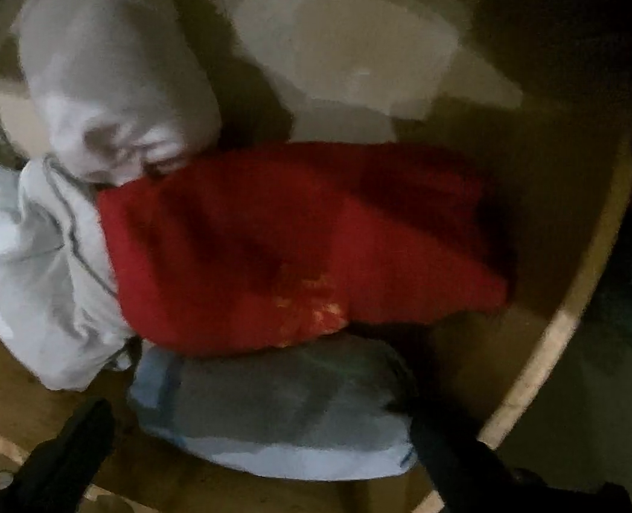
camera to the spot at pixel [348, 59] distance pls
124mm
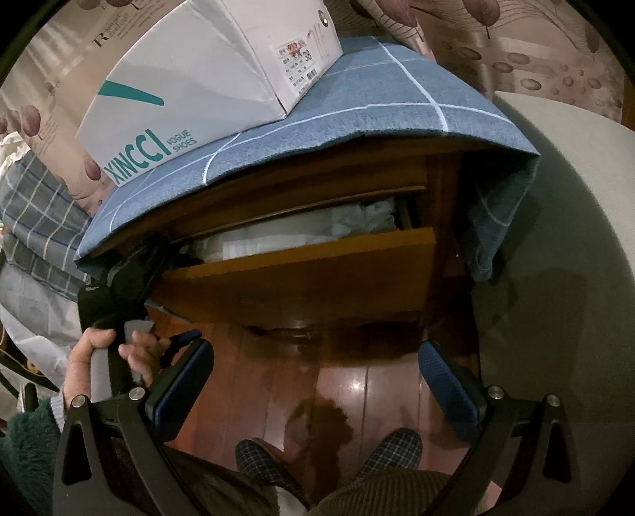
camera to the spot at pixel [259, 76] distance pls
107mm
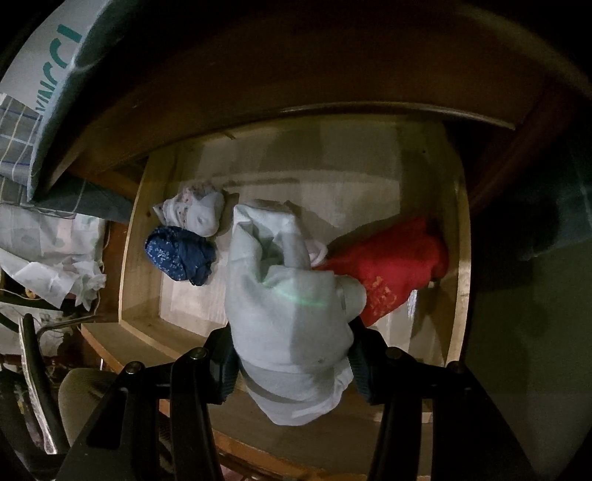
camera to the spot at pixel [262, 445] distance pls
90mm
